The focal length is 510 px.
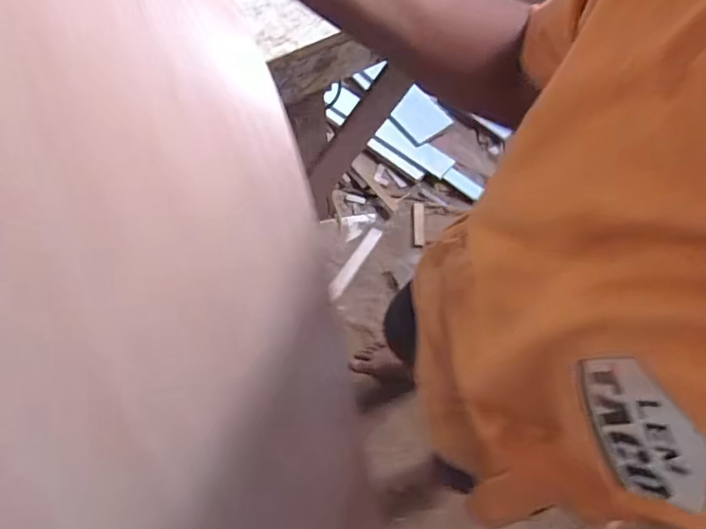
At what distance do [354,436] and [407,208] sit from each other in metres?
0.720

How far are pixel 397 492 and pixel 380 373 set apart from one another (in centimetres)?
30.4

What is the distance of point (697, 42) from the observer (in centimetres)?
20.9

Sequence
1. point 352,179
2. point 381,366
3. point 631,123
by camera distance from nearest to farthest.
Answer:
point 631,123
point 381,366
point 352,179

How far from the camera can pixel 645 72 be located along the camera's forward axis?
22.8cm

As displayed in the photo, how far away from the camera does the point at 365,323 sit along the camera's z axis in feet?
4.816

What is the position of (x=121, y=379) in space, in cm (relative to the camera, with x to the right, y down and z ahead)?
(-19.2, 9.6, 42.0)

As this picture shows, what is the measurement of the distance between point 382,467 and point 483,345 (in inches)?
39.75

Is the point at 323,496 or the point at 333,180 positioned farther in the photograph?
the point at 333,180

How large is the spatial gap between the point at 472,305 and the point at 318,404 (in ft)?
3.298

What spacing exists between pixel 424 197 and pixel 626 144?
141.4 centimetres

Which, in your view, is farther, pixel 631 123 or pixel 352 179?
pixel 352 179

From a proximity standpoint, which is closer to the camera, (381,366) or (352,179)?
(381,366)

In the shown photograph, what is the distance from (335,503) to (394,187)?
94.3cm

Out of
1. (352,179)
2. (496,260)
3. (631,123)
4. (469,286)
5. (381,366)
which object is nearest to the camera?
(631,123)

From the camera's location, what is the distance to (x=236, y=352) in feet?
1.462

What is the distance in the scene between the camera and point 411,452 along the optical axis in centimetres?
131.7

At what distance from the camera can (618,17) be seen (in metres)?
0.243

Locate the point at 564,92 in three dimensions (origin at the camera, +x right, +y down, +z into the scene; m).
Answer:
(0.115, -0.094, 0.275)

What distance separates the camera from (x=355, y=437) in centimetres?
132.0

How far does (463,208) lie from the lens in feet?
5.291

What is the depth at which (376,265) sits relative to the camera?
1527 mm

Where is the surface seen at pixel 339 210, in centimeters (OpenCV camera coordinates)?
(-4.2, -17.4, 161.3)
